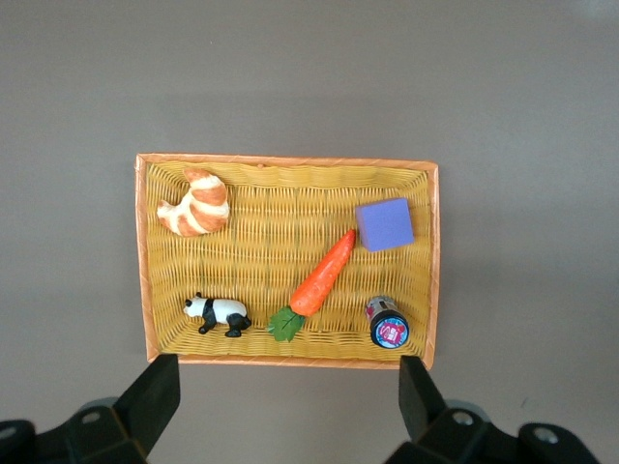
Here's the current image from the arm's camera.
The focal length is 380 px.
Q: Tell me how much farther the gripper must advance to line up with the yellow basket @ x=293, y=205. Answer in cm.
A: About 39.1 cm.
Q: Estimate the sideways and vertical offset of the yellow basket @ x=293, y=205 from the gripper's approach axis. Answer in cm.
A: Left by 1.8 cm, up by 7.3 cm.
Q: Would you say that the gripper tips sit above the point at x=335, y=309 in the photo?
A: No.
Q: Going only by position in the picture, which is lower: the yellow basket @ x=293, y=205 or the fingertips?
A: The fingertips.
